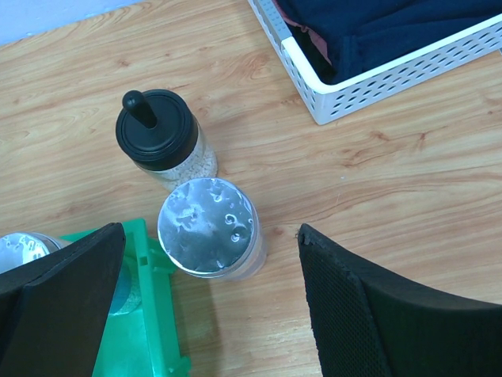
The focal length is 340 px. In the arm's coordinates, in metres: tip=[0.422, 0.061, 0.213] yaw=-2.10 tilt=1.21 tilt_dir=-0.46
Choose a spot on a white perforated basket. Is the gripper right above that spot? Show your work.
White perforated basket: pixel (334, 100)
Going straight down, the gripper lands at: (224, 248)
Gap right in the picture ≈ 0.083 m
Gap up in the picture ≈ 0.143 m
Picture right, in the arm's axes = (cos(yaw), sin(yaw)) = (cos(-2.10), sin(-2.10)) = (-0.505, -0.863)
Picture up, in the arm's axes = (-sin(yaw), cos(yaw)) = (0.863, -0.505)
Move = gap right * picture right + gap up * picture up = 0.083 * (-0.505, -0.863) + 0.143 * (0.863, -0.505) = (0.081, -0.144) m
New position = tip + move = (0.422, 0.061) + (0.081, -0.144) = (0.503, -0.083) m
Length of the move = sqrt(0.081^2 + (-0.144)^2) = 0.165 m
Lined up (within 0.02 m)? 0.165 >= 0.02, so no
